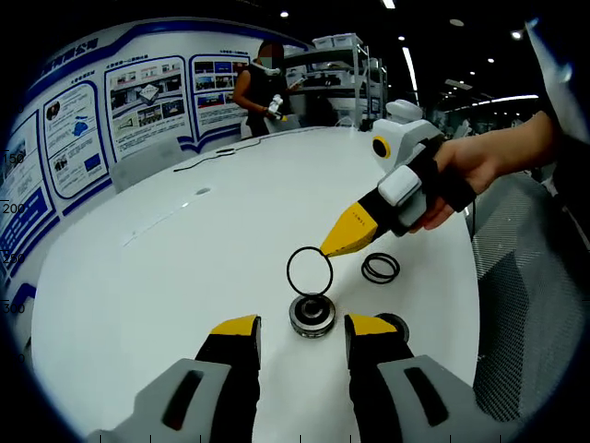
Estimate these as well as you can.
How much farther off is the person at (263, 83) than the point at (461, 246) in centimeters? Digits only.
108.3
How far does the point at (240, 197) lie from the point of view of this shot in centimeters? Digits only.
41.6
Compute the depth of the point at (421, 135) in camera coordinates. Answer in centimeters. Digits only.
15.1
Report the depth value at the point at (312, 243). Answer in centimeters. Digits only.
27.3
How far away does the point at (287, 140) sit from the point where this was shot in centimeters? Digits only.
100.9
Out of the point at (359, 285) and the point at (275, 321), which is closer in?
point at (275, 321)
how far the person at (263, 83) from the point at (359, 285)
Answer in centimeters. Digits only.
174.5
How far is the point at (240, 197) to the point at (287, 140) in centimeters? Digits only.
72.3
